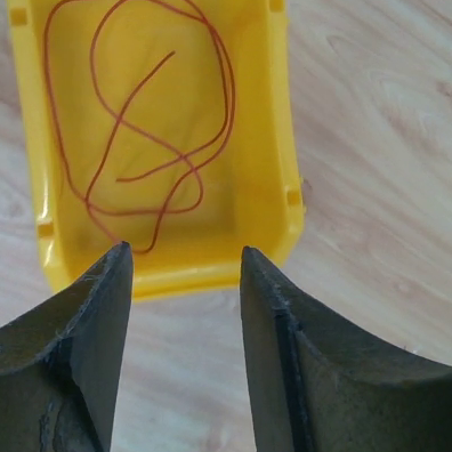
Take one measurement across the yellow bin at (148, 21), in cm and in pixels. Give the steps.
Actual size ≈ 11.7 cm
Edge pixels: (23, 118), (288, 92)
Size in the image = sqrt((288 - 23)^2 + (118 - 92)^2) = 266 px
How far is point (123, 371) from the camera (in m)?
0.31
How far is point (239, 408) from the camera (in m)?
0.33
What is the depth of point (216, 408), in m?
0.32
